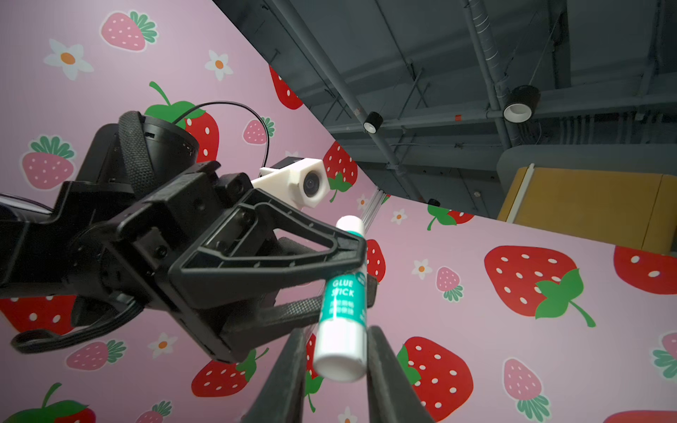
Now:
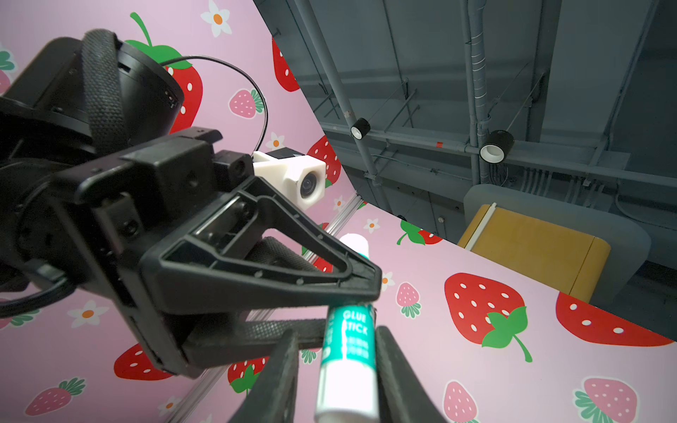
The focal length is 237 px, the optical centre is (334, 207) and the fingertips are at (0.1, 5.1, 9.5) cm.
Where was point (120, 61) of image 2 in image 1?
[146, 131]
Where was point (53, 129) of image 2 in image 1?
[112, 195]
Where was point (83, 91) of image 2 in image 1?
[123, 161]
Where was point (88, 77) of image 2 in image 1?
[124, 149]
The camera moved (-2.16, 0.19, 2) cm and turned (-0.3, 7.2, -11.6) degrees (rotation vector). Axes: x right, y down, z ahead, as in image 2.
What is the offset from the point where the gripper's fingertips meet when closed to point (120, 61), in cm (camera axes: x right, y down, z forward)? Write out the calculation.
Same point in image 1: (146, 131)
Lens distortion: small, but non-square pixels can throw off triangulation
Estimated depth ≈ 12.8 cm
Right of the camera ≈ -11.6 cm
Down from the camera ≈ -7.4 cm
From the fingertips = (right, down, depth) − fingertips = (-11.6, -7.4, 12.8) − (0.1, 5.1, 9.5) = (-11.7, -12.5, 3.3) cm
Between the fingers? no
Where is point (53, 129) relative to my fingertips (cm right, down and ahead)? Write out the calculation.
Same point in image 1: (112, 195)
Lens distortion: small, but non-square pixels can throw off triangulation
Estimated depth ≈ 12.2 cm
Right of the camera ≈ -14.5 cm
Down from the camera ≈ -3.8 cm
From the fingertips = (right, down, depth) − fingertips = (-14.5, -3.8, 12.2) − (0.1, 5.1, 9.5) = (-14.6, -8.9, 2.7) cm
Between the fingers? no
